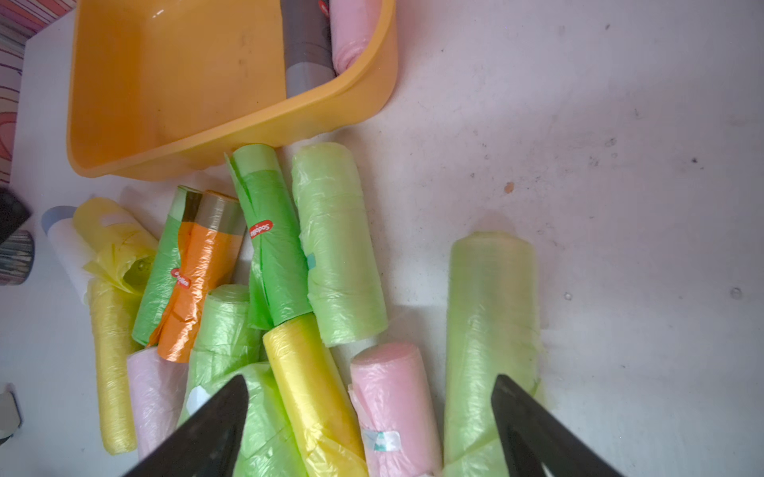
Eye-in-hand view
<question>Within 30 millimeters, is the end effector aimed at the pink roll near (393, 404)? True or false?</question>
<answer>false</answer>
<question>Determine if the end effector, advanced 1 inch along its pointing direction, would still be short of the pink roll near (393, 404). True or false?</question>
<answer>true</answer>
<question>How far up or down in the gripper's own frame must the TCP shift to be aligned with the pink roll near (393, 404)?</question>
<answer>72 millimeters down</answer>
